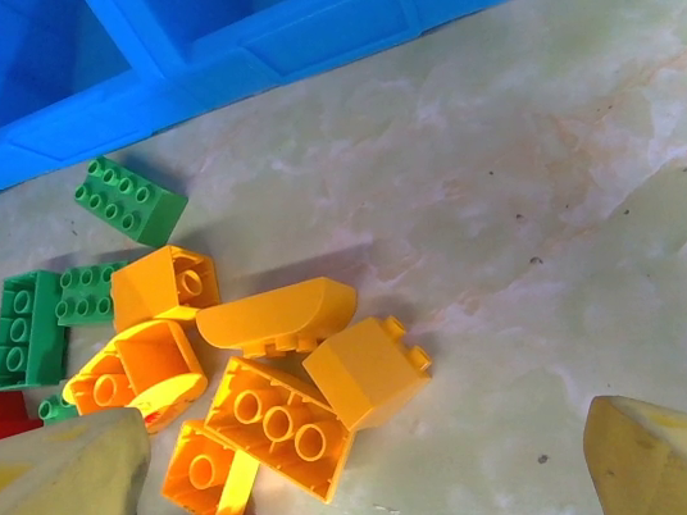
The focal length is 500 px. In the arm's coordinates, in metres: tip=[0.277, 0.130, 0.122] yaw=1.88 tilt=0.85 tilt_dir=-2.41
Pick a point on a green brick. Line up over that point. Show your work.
Green brick: at (142, 210)
Where the gripper would land: (488, 410)
Offset right in the image ≈ -0.165 m
Offset up in the image ≈ 0.101 m
Image right, in the arm's axes = (cos(yaw), sin(yaw)) = (cos(1.88), sin(1.88)) = (-0.304, 0.953)
Image up, in the arm's axes = (-sin(yaw), cos(yaw)) = (-0.953, -0.304)
Move = offset right * image right + offset up * image up = -0.165 * (-0.304, 0.953) + 0.101 * (-0.953, -0.304) = (-0.046, -0.188) m
New position = tip + move = (0.277, 0.130) + (-0.046, -0.188) = (0.231, -0.058) m
Distance to move = sqrt((-0.046)^2 + (-0.188)^2) = 0.194 m
Lined up to begin with (within 0.02 m)? 0.194 >= 0.02, so no
